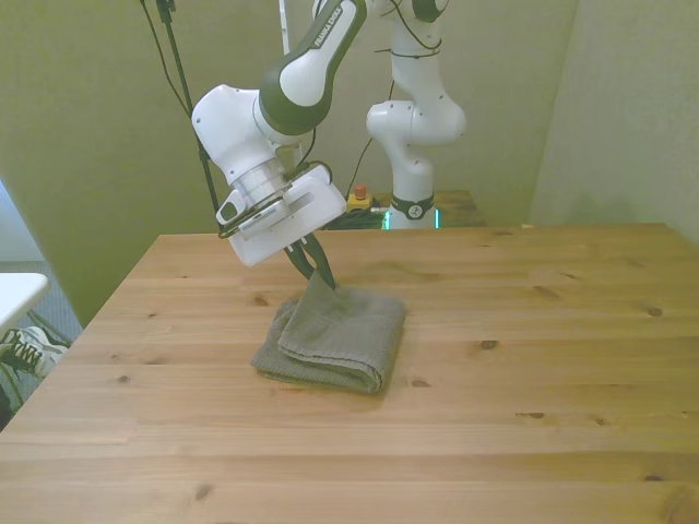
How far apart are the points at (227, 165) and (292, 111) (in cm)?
13.3
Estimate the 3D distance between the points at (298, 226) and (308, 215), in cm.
2.4
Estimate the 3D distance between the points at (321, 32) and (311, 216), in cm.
25.8
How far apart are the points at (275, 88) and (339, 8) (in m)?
0.17
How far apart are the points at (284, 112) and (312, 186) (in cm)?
11.2
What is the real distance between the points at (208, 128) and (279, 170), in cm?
11.5
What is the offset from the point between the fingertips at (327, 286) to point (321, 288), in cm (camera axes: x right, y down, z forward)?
-0.8, 0.3, -0.9
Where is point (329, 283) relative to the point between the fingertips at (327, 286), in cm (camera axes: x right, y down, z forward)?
0.4, -0.6, -1.3
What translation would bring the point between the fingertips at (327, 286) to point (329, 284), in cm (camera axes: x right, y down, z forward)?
0.4, -0.4, -1.4
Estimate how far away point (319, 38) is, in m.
0.60
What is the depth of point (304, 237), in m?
0.68
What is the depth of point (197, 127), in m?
0.63
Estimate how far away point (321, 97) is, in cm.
58.4
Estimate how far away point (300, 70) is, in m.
0.57
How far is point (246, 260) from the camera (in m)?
0.70
